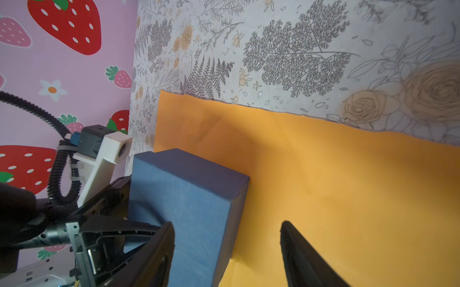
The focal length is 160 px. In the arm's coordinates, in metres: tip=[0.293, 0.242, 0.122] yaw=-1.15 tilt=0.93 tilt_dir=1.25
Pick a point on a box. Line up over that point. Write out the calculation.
Box: at (189, 199)
Going straight down, the gripper lands at: (297, 198)
Offset right in the image ≈ -0.082 m
Offset up in the image ≈ 0.001 m
Image right, in the arm's axes = (cos(yaw), sin(yaw)) = (cos(-1.15), sin(-1.15)) = (0.408, -0.913)
Image up, in the arm's axes = (-sin(yaw), cos(yaw)) = (0.913, 0.408)
Move = offset right · image right + offset up · image up = -0.082 · (0.408, -0.913) + 0.001 · (0.913, 0.408) = (-0.033, 0.075) m
Target = tip + move = (0.293, 0.242) + (-0.033, 0.075) = (0.260, 0.317) m
Length of the move = √((-0.033)² + 0.075²) = 0.082 m
Lined up to begin with (within 0.02 m)? 0.082 ≥ 0.02, so no
